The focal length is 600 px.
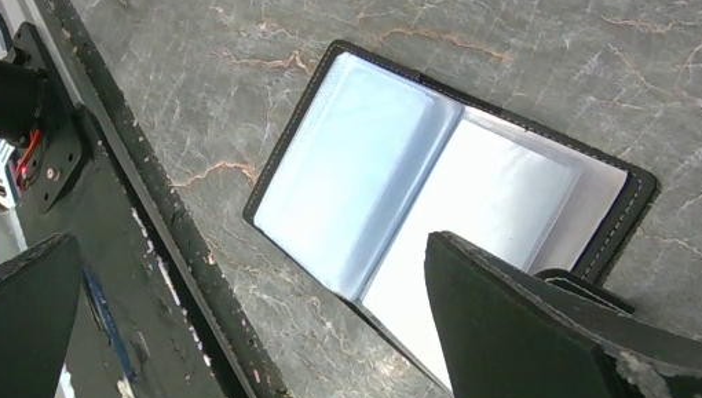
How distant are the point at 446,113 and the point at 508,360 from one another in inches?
6.12

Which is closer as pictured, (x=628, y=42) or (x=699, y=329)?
(x=699, y=329)

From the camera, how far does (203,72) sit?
35.7 cm

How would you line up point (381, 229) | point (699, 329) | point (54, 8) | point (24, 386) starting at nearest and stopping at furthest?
point (24, 386) < point (699, 329) < point (381, 229) < point (54, 8)

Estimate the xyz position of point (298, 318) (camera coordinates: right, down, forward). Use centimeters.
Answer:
(-2.6, 5.7, 28.6)

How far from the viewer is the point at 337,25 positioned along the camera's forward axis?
0.987 ft

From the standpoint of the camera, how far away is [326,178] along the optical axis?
278mm

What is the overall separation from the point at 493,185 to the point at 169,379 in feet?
0.698

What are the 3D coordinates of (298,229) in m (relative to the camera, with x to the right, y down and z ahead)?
(-0.026, 0.014, 0.282)

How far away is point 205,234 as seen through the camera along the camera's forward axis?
0.333 metres

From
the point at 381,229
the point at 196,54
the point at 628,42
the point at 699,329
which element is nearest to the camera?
the point at 699,329

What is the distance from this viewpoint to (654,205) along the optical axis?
0.212 metres

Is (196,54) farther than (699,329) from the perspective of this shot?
Yes

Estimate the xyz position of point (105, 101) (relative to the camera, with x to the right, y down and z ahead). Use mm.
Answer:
(-185, -74, 423)

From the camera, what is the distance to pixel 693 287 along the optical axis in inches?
7.99

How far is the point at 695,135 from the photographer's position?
20.9 cm

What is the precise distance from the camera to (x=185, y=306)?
334 mm

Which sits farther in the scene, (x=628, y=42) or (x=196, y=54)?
(x=196, y=54)

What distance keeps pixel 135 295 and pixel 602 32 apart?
0.286 m

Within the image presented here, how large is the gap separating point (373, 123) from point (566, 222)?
0.292ft

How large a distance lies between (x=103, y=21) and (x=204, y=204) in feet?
0.676

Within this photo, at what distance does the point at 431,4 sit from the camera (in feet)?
0.893

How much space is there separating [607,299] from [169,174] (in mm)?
256
